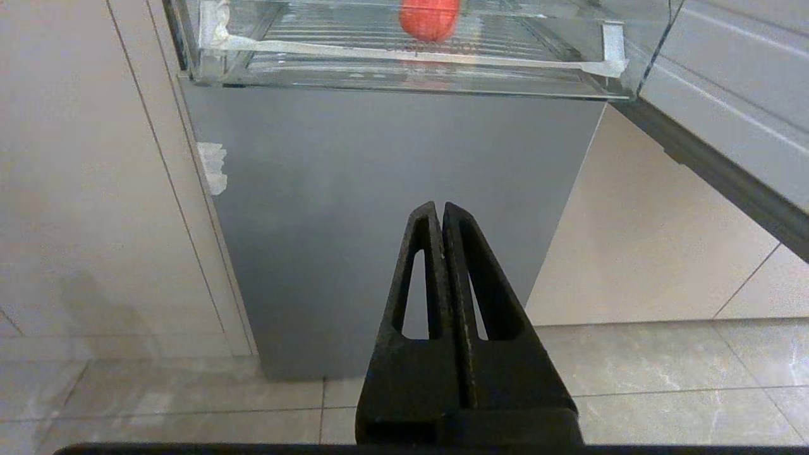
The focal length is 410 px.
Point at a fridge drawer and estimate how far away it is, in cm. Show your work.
Position in the image: (327, 54)
Opposite edges: (182, 49), (658, 49)
Size in the image = 658 − 182 = 476 px
True size ≈ 47.0 cm
Distance = focal length × true size / size in the image = 410 × 47.0 / 476 = 40.5 cm
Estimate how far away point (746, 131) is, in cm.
33.9
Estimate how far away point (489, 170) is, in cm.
67.0
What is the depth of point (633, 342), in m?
1.15
